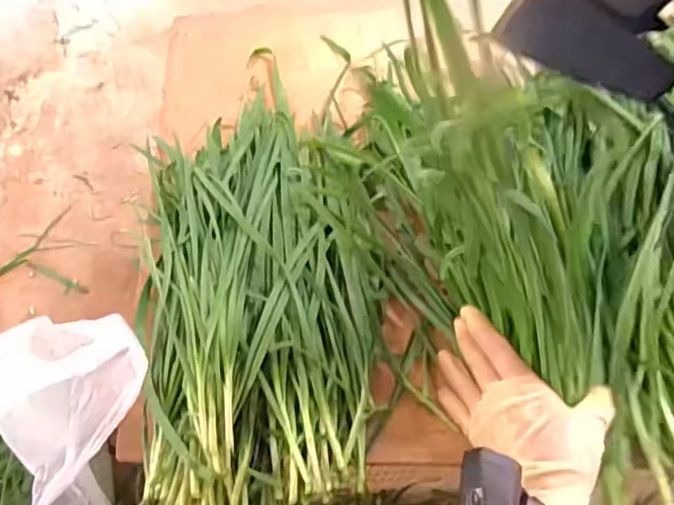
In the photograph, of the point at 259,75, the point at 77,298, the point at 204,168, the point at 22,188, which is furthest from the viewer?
the point at 22,188

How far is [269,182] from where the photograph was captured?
0.570 metres

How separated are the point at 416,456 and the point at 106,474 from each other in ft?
1.464

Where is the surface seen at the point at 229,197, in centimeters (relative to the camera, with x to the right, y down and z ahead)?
(-10.8, -5.3, 54.0)

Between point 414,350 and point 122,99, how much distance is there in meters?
0.981

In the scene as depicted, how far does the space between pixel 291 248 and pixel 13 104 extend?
99.9cm

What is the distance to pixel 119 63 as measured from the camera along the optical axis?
1276 millimetres

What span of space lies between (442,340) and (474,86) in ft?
0.923

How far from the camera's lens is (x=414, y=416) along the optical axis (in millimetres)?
504

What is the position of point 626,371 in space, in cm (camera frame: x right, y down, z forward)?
(23.8, 10.3, 49.1)

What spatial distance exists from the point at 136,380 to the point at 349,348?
0.190 meters

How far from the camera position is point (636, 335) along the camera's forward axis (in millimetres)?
506

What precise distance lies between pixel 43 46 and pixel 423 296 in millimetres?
1202

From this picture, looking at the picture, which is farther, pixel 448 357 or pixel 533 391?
pixel 448 357

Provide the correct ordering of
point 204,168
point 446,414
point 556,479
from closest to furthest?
point 556,479 < point 446,414 < point 204,168

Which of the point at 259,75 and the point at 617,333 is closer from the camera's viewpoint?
the point at 617,333

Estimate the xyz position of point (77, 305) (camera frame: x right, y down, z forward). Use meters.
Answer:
(-0.487, 0.100, 0.967)

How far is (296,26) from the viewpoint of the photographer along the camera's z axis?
77.6 centimetres

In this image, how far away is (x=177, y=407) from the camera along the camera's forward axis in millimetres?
432

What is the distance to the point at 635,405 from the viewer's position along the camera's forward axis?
47.9 centimetres

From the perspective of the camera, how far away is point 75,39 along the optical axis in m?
1.303

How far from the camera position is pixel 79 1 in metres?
1.357
